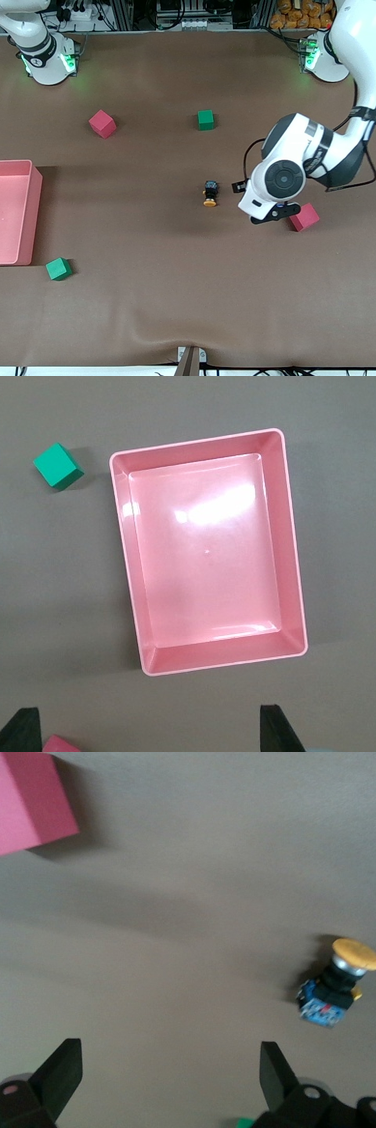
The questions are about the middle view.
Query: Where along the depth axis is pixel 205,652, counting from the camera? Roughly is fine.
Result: 591 millimeters
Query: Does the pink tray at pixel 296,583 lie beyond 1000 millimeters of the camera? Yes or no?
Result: no
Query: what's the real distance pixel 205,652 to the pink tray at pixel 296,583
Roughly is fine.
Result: 178 millimeters
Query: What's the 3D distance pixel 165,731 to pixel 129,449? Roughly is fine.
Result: 484 millimeters
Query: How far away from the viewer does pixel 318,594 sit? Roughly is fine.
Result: 628 millimeters
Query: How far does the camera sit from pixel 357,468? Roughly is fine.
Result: 612 millimeters
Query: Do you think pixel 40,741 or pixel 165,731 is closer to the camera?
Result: pixel 40,741
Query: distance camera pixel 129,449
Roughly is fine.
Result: 607 millimeters
